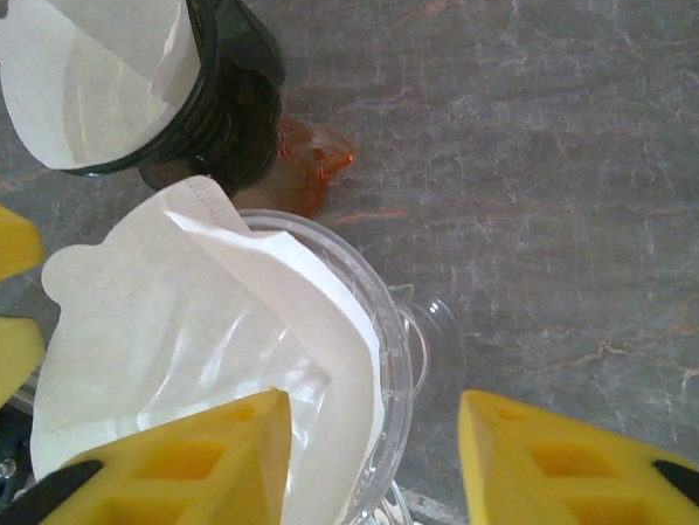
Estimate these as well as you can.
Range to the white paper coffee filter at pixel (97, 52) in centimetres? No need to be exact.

20 centimetres

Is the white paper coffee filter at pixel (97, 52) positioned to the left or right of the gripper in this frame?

Left

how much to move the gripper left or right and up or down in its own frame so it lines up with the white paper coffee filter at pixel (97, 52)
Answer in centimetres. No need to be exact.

12 centimetres left, 6 centimetres up

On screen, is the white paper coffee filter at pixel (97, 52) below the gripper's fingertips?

No

